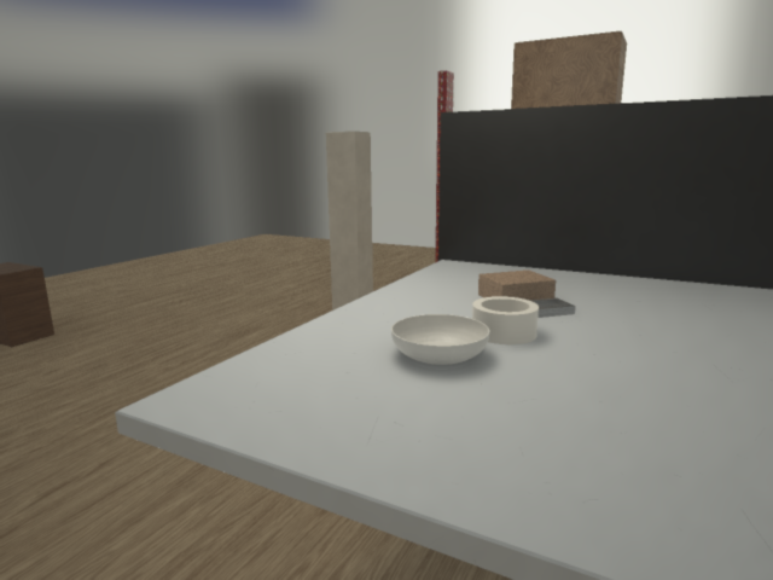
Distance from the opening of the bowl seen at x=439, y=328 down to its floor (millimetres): 36
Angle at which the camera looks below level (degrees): 15
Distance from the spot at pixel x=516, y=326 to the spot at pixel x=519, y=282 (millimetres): 224
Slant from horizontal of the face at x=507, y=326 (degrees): 90
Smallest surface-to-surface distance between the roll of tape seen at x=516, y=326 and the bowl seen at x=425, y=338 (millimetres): 23
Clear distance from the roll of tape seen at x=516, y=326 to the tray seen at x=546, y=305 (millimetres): 55
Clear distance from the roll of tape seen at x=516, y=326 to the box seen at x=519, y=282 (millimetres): 98
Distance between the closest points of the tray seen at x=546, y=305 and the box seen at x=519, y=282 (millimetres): 20
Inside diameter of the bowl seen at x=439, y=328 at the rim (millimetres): 136
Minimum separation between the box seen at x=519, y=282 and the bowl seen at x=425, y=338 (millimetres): 204
